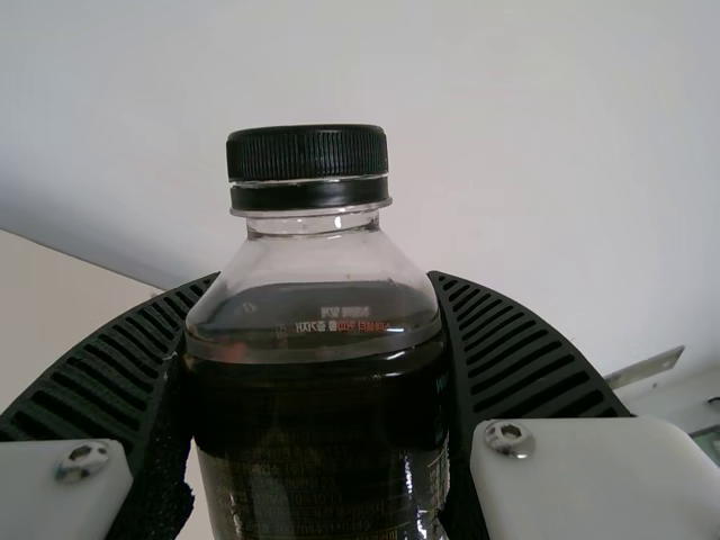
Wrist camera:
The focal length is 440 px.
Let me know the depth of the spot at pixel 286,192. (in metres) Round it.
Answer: The spot at pixel 286,192 appears at a camera distance of 0.09 metres.
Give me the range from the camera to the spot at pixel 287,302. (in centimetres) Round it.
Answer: The range from the camera to the spot at pixel 287,302 is 9 centimetres.
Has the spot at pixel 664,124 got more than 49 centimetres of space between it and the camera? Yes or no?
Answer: yes
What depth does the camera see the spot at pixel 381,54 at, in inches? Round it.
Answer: The depth of the spot at pixel 381,54 is 18 inches.
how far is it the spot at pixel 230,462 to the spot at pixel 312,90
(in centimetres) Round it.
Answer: The Euclidean distance from the spot at pixel 230,462 to the spot at pixel 312,90 measures 44 centimetres.
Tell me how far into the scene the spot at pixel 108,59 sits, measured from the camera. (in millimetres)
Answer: The spot at pixel 108,59 has a depth from the camera of 401 millimetres.
